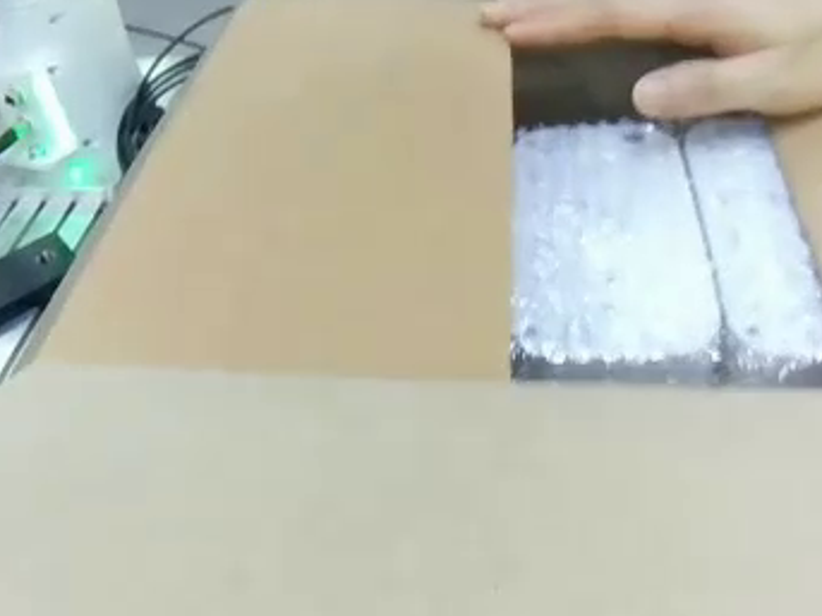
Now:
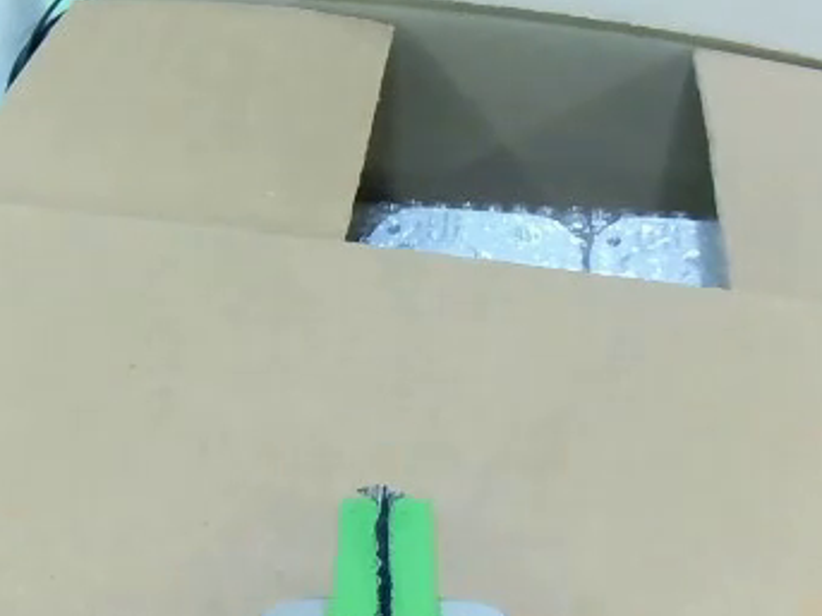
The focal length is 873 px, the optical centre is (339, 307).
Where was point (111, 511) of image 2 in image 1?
[387, 266]
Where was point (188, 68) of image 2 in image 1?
[355, 31]
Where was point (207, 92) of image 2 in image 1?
[376, 43]
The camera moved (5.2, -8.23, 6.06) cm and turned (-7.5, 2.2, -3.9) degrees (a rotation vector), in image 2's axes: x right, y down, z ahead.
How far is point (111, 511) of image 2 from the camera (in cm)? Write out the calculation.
Same point in image 1: (387, 266)
Lens distortion: too large to triangulate
Depth ≈ 17.0 cm
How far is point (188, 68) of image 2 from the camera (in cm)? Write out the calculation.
Same point in image 1: (355, 31)
Lens distortion: too large to triangulate
Depth ≈ 27.4 cm
